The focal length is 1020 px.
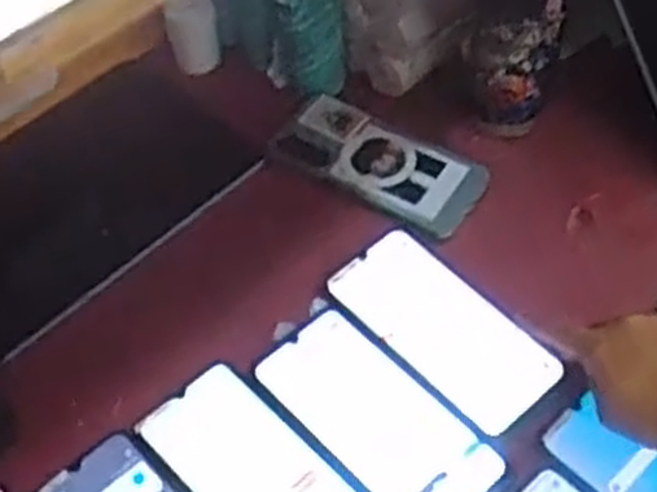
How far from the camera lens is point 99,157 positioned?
0.83m

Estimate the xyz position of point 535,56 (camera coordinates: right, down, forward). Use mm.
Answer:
(150, -138, 733)

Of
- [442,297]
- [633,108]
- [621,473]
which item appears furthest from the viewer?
[633,108]

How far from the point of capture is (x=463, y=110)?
0.81 m

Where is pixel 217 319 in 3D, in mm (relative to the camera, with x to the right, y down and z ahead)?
(-83, 55, 762)

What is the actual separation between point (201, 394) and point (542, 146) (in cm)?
33.4

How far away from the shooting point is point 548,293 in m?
0.72

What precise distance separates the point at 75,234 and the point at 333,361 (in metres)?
0.27

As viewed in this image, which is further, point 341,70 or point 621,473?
point 341,70

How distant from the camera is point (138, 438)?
0.64 meters

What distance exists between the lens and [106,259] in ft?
2.75

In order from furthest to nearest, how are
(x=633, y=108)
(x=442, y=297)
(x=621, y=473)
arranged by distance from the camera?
(x=633, y=108) → (x=442, y=297) → (x=621, y=473)

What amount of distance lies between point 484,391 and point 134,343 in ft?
0.87

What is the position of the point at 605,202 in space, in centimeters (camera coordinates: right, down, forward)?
(20.9, -3.3, 76.0)

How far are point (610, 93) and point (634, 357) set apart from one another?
30.3 centimetres

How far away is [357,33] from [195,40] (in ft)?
0.46

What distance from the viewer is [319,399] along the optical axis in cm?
65.0

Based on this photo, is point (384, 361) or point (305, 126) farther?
point (305, 126)

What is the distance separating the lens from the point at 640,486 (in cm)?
60.7

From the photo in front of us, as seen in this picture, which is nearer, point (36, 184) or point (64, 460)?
point (64, 460)

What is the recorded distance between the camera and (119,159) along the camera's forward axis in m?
0.85

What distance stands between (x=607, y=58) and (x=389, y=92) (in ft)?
0.59

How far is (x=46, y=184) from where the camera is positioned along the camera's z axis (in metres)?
0.80
